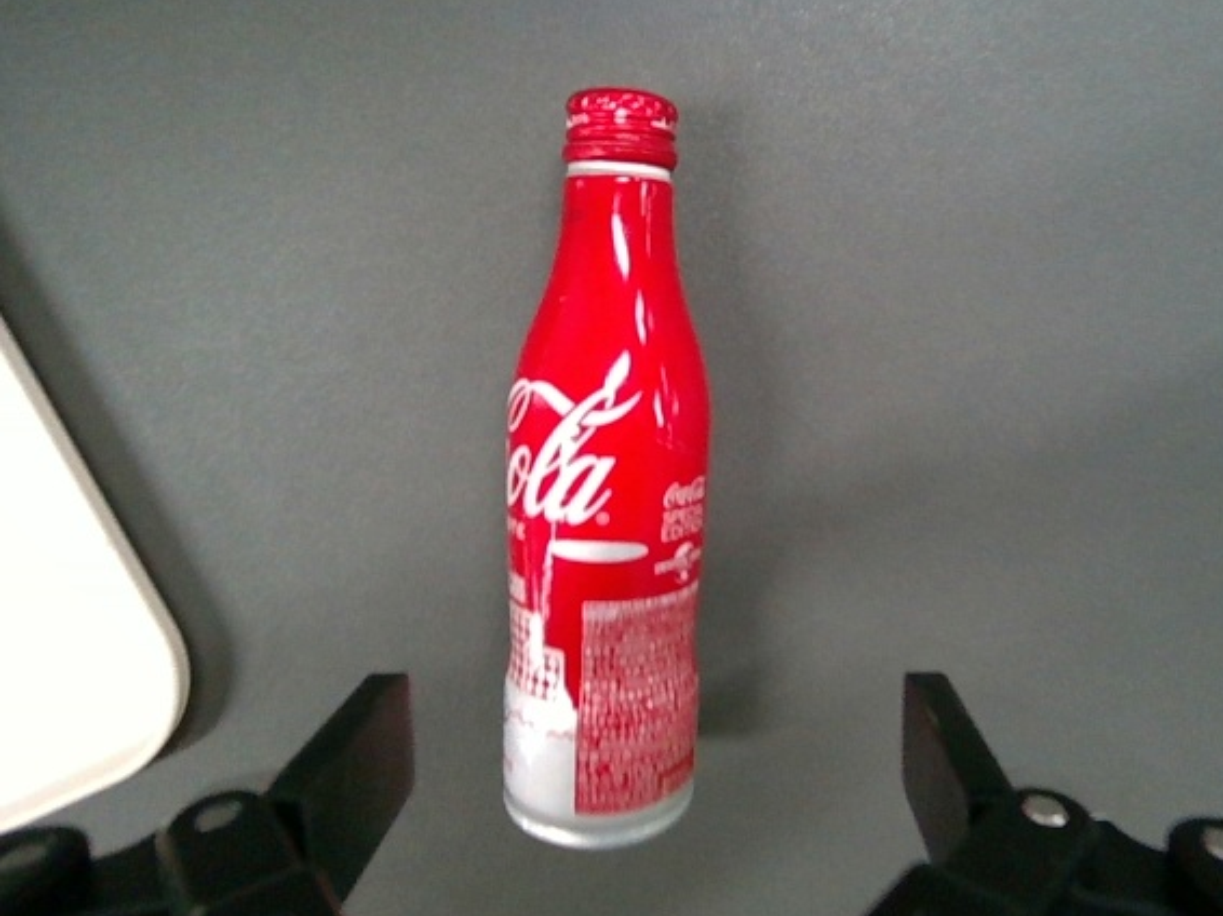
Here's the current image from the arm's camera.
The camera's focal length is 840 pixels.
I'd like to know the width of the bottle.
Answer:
4.7 cm
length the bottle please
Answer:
18.2 cm
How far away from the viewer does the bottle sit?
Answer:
18.9 cm
